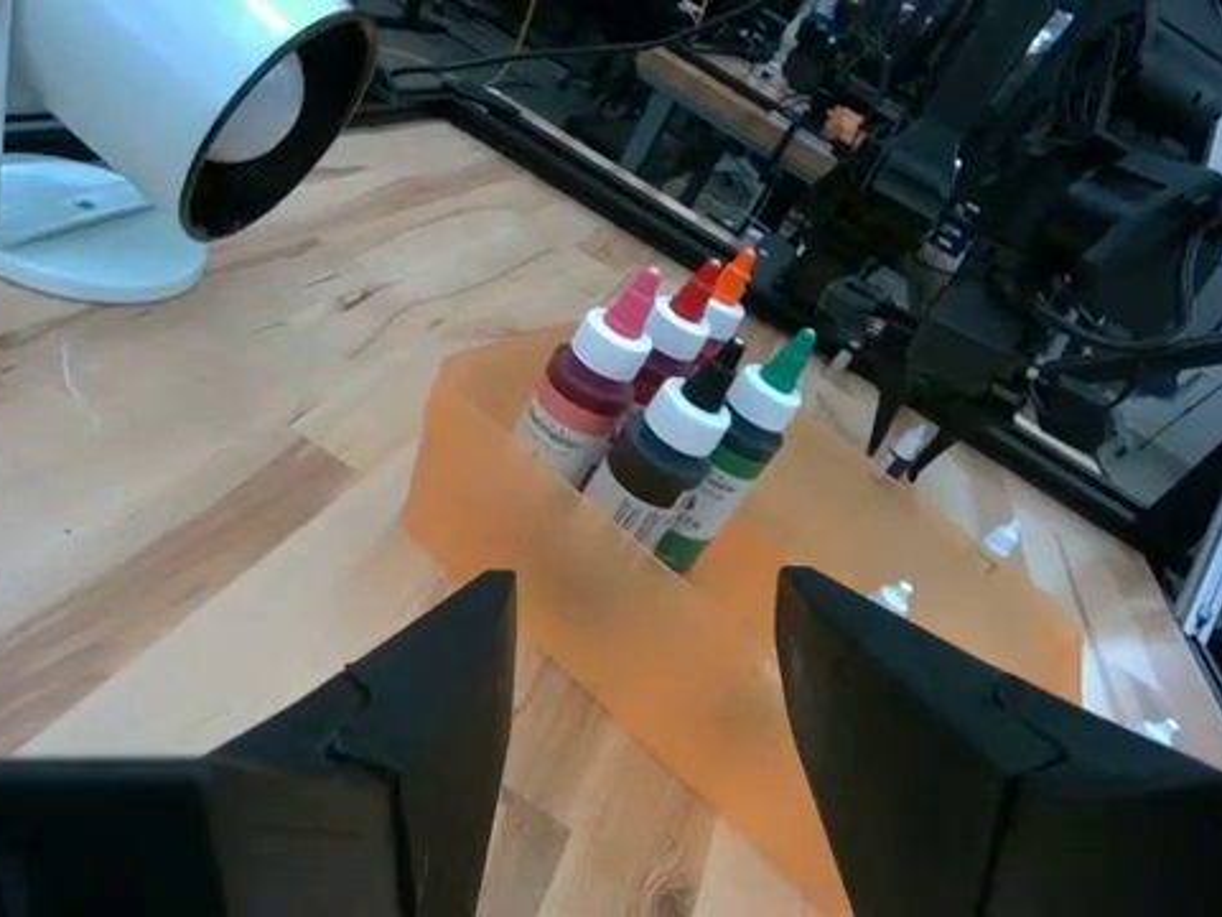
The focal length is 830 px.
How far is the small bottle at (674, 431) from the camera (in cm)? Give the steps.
Physical size: about 2.8 cm
Endpoints: (645, 411), (707, 455)
Size in the image = sqrt((707 - 645)^2 + (455 - 411)^2) = 76 px
Depth = focal length * physical size / size in the image = 830 * 2.8 / 76 = 30.6 cm
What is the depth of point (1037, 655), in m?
0.377
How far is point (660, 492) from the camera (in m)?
0.307
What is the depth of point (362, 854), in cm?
5.4
